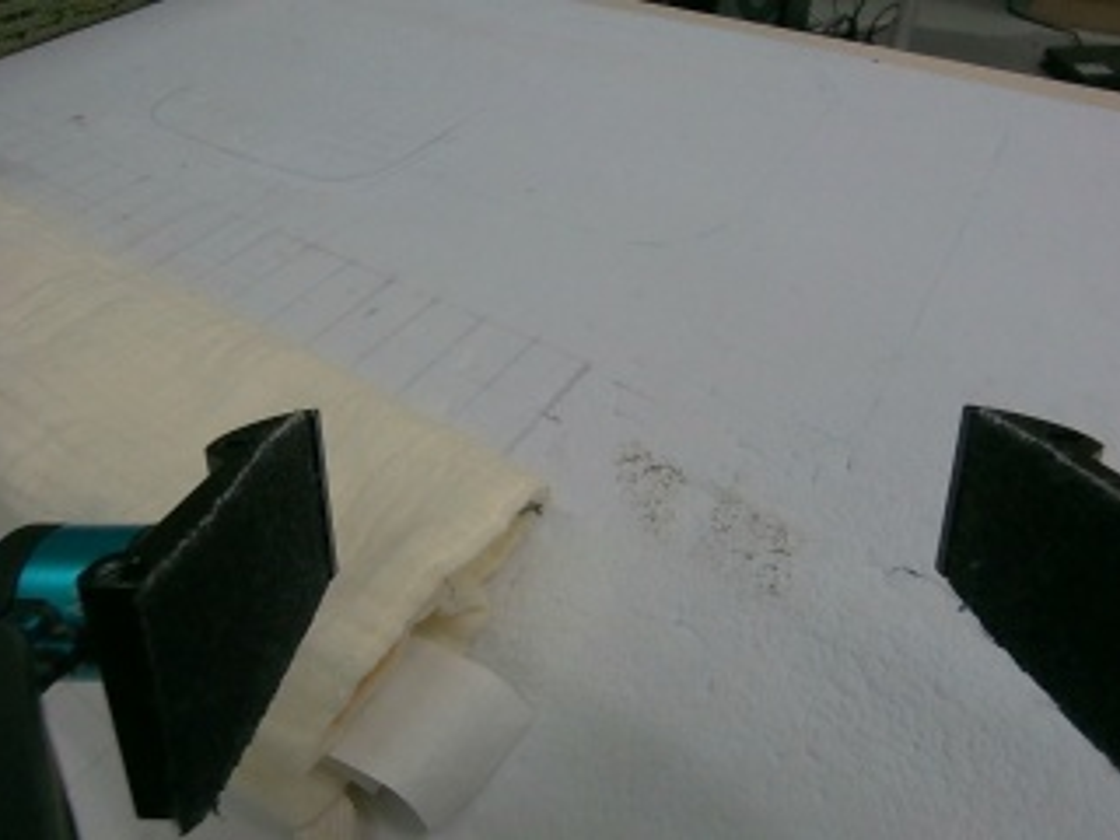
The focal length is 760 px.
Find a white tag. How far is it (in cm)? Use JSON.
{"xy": [428, 736], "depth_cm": 14.7}
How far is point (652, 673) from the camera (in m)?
0.16
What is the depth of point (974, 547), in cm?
9.1
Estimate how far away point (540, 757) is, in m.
0.15
